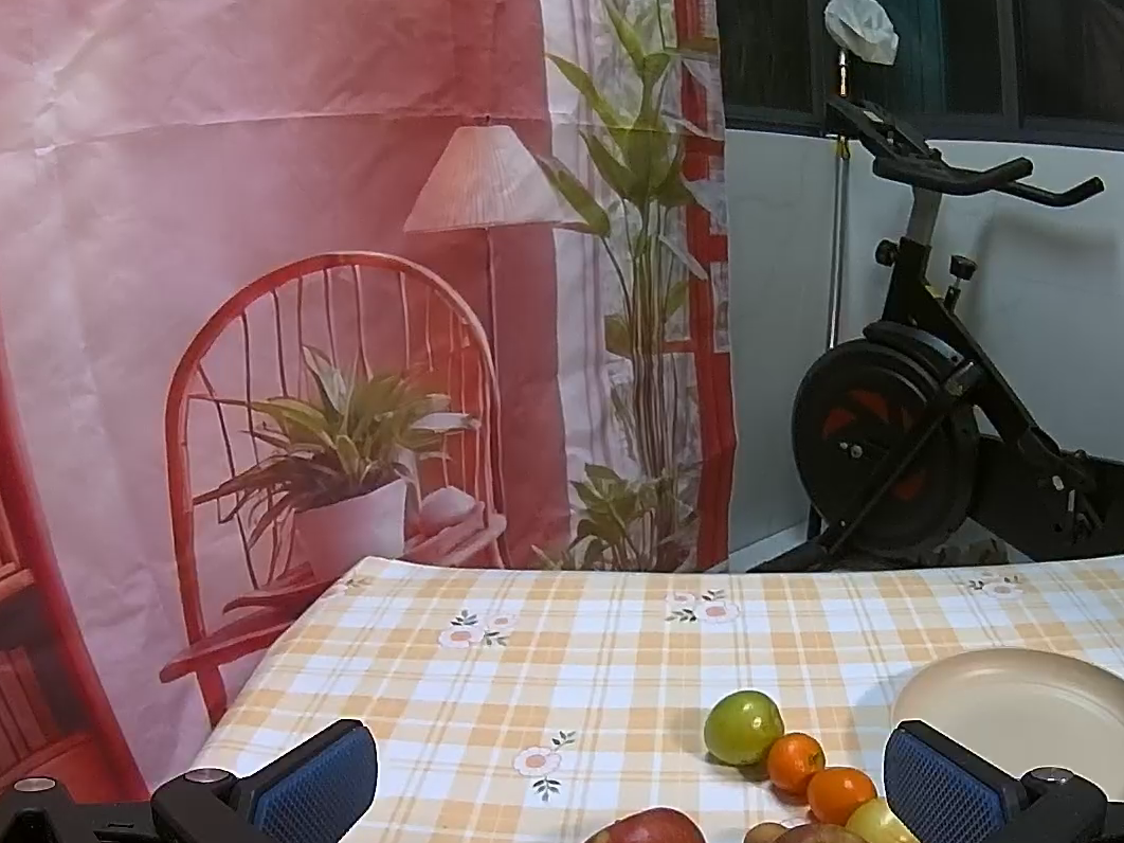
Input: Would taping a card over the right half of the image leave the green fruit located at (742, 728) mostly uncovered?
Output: No
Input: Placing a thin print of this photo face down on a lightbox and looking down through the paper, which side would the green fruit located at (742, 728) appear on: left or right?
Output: Left
